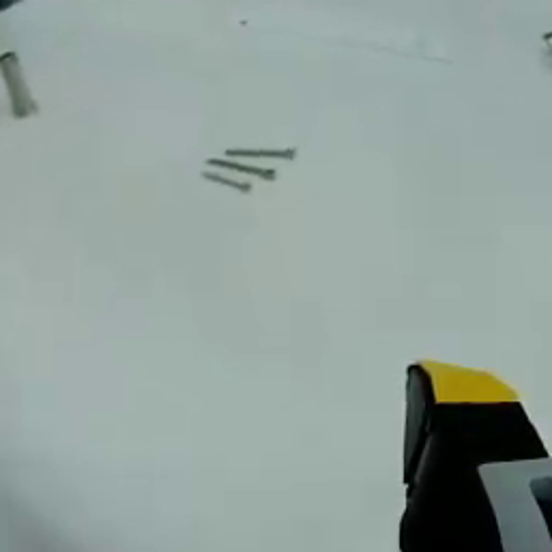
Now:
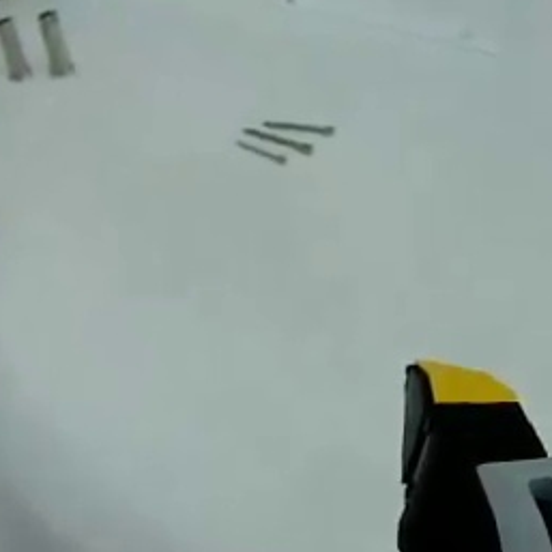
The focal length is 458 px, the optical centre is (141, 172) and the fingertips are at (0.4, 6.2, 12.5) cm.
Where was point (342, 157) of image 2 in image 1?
[308, 177]
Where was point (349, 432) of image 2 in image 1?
[337, 445]
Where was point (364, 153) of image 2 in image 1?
[329, 171]
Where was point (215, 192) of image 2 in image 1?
[184, 222]
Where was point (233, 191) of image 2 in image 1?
[202, 221]
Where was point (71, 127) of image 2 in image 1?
[38, 167]
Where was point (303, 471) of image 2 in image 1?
[297, 486]
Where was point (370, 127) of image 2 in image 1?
[333, 144]
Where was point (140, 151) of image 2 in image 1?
[107, 187]
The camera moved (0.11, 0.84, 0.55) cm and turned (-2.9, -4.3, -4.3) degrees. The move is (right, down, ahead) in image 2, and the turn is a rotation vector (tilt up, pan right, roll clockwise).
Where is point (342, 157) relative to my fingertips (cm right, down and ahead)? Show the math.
Match in image 1: (308, 177)
Lens distortion: too large to triangulate
Estimated depth ~ 28.8 cm
Right of the camera ~ 13.6 cm
Down from the camera ~ -1.0 cm
From the fingertips = (right, down, depth) - fingertips = (13.6, -1.0, 28.8) - (0.4, 6.2, 12.5) = (13.2, -7.2, 16.3) cm
Between the fingers? no
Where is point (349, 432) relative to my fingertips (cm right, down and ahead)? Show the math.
Match in image 1: (337, 445)
Lens distortion: too large to triangulate
Estimated depth ~ 15.7 cm
Right of the camera ~ 8.8 cm
Down from the camera ~ 11.1 cm
From the fingertips = (right, down, depth) - fingertips = (8.8, 11.1, 15.7) - (0.4, 6.2, 12.5) = (8.4, 4.9, 3.2) cm
Between the fingers? no
